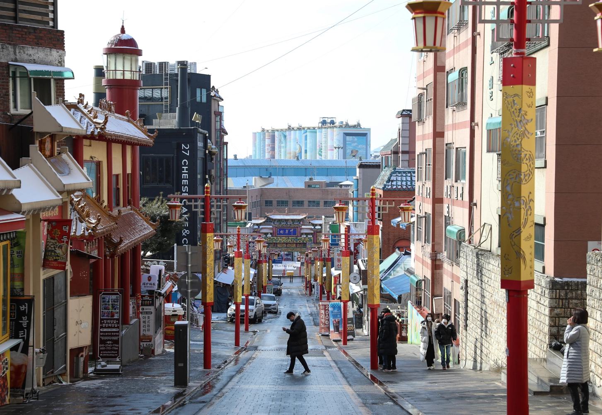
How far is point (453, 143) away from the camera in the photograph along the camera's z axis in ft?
83.5

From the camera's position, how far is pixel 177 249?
15688 millimetres

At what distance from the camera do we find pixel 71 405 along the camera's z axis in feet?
34.7

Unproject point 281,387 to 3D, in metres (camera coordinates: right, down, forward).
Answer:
(-0.42, 3.89, 13.83)

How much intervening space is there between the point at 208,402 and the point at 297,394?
1.96m

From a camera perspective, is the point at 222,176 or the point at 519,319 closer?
the point at 519,319

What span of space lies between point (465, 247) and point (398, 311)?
13.9 meters

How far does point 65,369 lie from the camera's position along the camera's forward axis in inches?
549

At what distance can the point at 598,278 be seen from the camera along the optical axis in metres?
11.0

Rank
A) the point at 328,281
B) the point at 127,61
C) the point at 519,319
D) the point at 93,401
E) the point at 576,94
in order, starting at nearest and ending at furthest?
the point at 519,319, the point at 93,401, the point at 576,94, the point at 127,61, the point at 328,281

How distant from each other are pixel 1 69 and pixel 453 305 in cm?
1825

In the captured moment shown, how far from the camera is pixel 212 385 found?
46.0 feet

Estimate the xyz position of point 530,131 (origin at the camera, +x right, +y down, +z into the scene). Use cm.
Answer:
(261, -86, 726)

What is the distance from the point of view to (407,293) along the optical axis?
37.0 metres

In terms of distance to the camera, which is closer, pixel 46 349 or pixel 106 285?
pixel 46 349

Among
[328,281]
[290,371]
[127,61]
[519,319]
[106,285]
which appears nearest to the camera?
[519,319]

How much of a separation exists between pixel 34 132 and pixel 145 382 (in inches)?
236

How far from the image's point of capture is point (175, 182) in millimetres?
48156

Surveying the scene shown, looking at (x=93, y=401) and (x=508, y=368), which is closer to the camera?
(x=508, y=368)

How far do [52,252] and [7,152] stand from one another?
2.83 meters

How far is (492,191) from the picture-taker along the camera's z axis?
1944 cm

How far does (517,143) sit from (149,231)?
17.0 meters

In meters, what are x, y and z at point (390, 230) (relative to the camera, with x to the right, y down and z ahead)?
(7.15, 1.88, 51.19)
